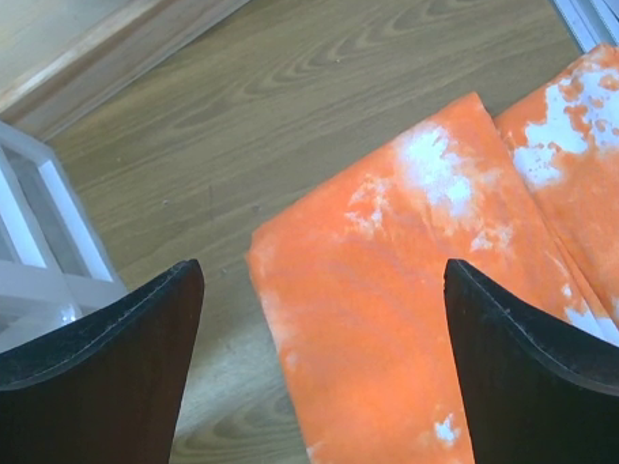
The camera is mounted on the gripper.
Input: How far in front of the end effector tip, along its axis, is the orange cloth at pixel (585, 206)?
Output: 0.104 metres
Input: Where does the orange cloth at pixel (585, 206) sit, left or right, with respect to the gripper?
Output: Right
